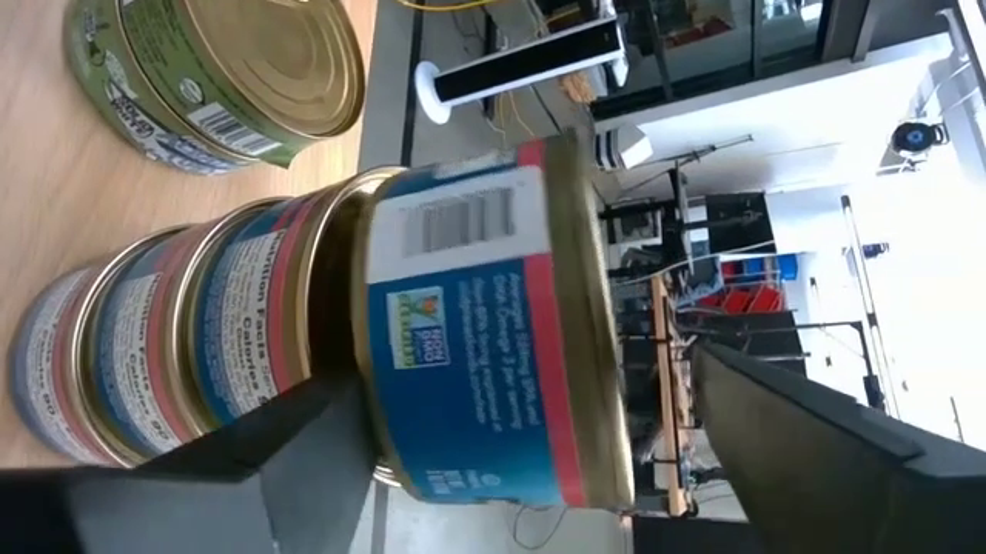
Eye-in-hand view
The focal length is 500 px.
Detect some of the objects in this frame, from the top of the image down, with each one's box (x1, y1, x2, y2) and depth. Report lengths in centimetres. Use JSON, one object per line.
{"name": "wooden table", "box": [0, 0, 377, 468], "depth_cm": 17.2}
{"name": "green tin can", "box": [65, 0, 256, 175], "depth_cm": 17.0}
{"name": "green tin can", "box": [117, 0, 365, 168], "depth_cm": 17.7}
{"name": "blue tin can", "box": [353, 138, 633, 508], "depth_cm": 8.0}
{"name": "blue tin can", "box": [188, 169, 397, 425], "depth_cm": 10.8}
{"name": "blue tin can", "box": [74, 228, 183, 466], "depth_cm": 12.9}
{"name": "blue tin can", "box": [91, 229, 199, 459], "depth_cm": 12.7}
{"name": "blue tin can", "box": [9, 266, 112, 465], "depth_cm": 14.3}
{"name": "wooden table", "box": [652, 277, 693, 517], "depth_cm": 262.5}

